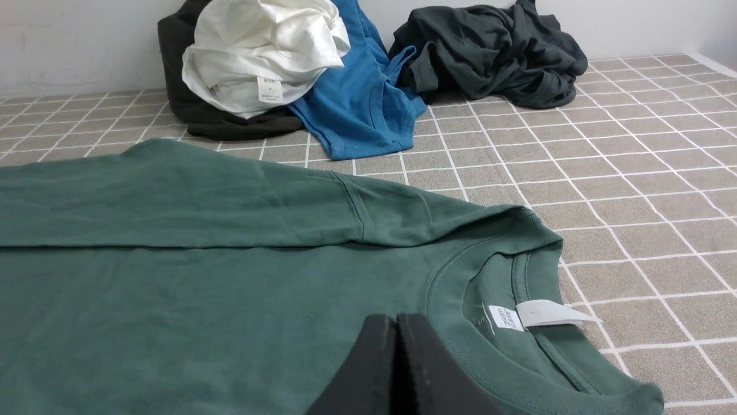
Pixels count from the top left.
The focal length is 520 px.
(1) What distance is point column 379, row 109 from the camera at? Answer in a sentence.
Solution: Relative to the camera, point column 379, row 109 sits at a depth of 57.3 cm.
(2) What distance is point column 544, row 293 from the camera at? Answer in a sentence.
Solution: Relative to the camera, point column 544, row 293 sits at a depth of 34.8 cm.
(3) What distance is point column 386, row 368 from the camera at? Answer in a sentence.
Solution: Relative to the camera, point column 386, row 368 sits at a depth of 9.0 cm.
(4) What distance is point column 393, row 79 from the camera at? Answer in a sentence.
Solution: Relative to the camera, point column 393, row 79 sits at a depth of 60.8 cm.
